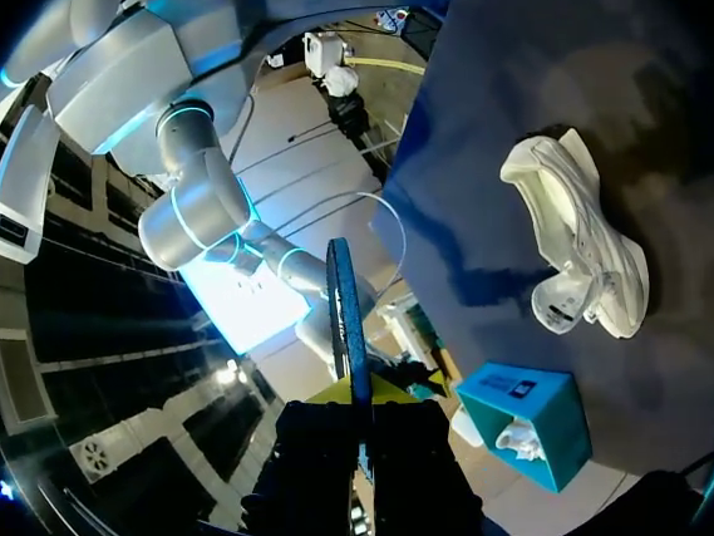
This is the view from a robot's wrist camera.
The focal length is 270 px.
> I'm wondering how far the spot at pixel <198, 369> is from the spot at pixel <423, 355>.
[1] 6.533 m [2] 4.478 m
[2] 4.478 m
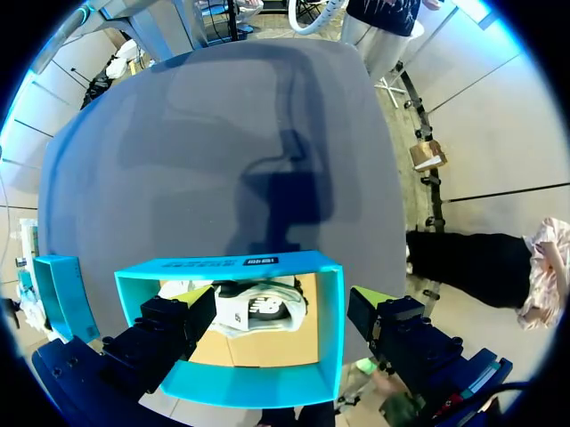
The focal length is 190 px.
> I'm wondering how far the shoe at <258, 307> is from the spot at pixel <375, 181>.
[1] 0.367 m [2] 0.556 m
[1] 0.367 m
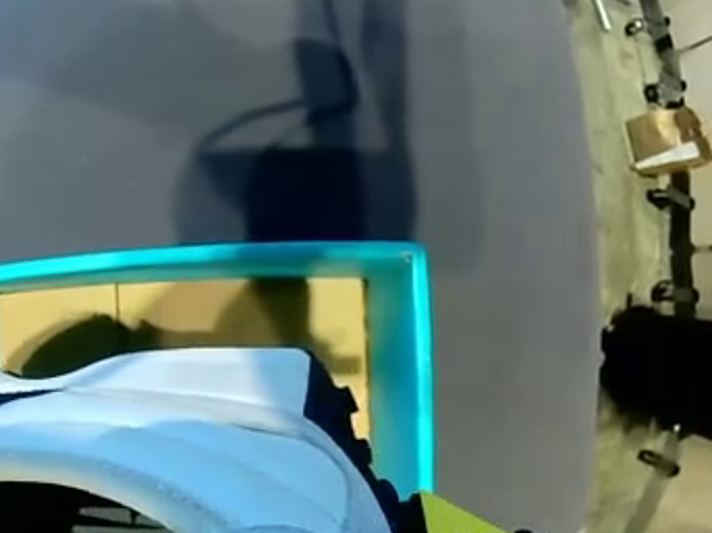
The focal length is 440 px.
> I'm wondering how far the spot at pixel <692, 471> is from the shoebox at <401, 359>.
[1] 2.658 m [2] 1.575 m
[2] 1.575 m
